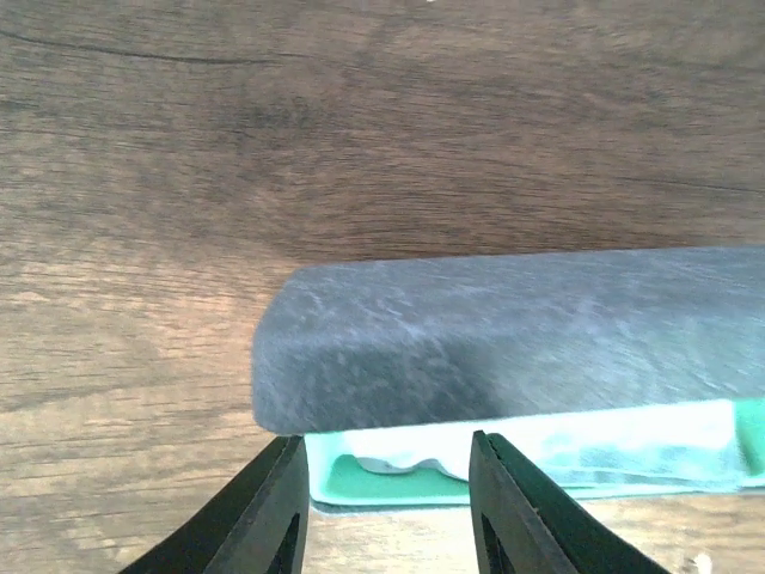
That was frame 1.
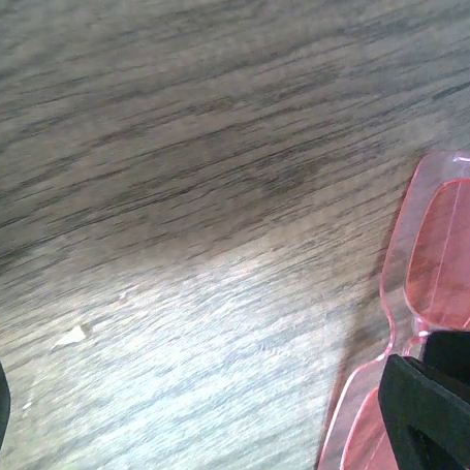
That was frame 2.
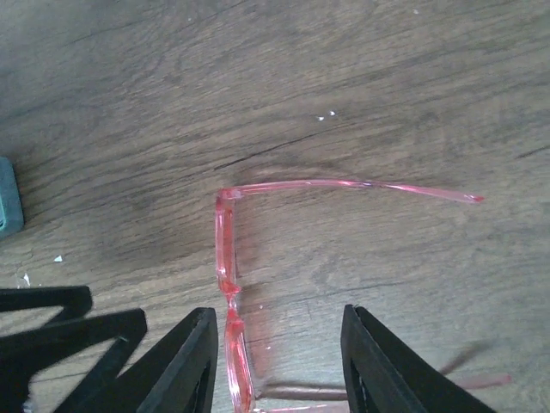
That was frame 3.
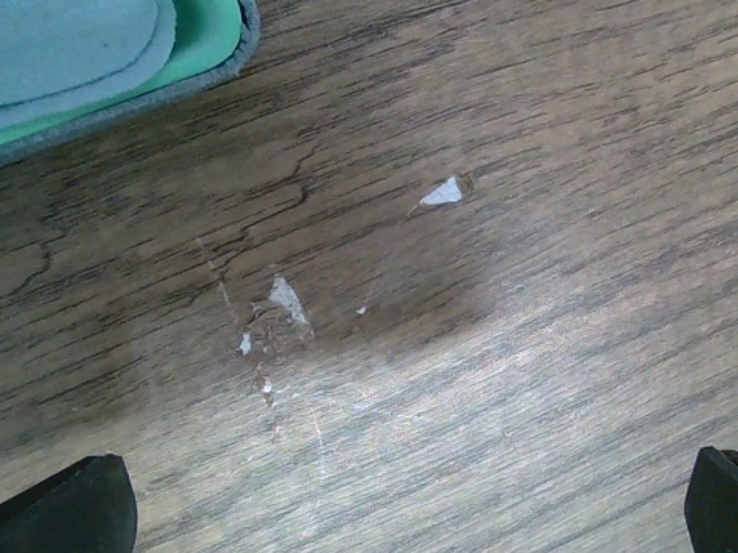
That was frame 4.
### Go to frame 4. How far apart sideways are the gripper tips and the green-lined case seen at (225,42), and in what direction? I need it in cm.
left: 2.7 cm

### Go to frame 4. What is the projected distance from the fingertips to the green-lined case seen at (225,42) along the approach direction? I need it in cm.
approximately 2.1 cm

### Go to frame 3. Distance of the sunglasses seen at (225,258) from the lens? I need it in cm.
approximately 23.6 cm

